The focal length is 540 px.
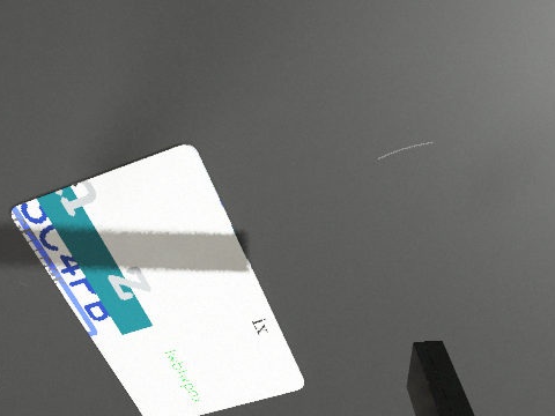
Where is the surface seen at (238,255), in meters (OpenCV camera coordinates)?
(-0.010, 0.013, 0.147)

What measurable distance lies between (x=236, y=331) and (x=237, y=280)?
0.059 feet

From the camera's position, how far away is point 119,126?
0.430 ft

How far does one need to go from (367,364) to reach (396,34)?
0.315ft

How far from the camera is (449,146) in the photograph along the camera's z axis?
0.439 feet

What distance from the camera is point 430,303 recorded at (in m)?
0.15

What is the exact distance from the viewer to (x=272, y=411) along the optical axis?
17.5 cm

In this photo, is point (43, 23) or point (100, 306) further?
point (100, 306)

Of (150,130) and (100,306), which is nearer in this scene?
(150,130)

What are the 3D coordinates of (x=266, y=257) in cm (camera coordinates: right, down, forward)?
(-0.3, 1.3, 14.8)

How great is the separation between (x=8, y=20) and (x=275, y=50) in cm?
6.0

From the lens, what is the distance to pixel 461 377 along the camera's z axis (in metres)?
0.17

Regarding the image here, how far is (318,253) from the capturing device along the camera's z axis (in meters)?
0.15

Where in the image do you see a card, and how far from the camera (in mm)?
(162, 286), 152 mm

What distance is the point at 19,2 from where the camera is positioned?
0.12 m

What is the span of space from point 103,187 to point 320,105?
0.192ft

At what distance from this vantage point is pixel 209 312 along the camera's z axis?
0.511ft
